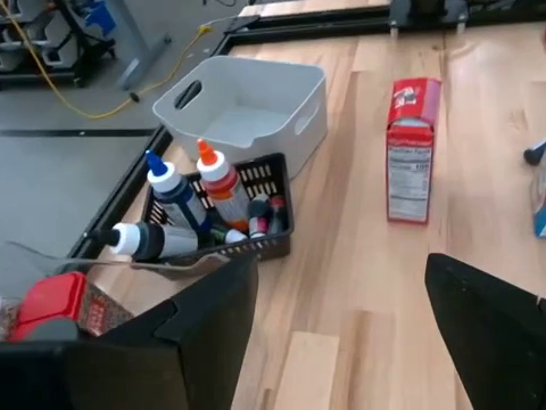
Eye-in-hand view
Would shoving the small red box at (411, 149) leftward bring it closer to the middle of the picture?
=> yes
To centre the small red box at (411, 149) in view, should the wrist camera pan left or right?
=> right
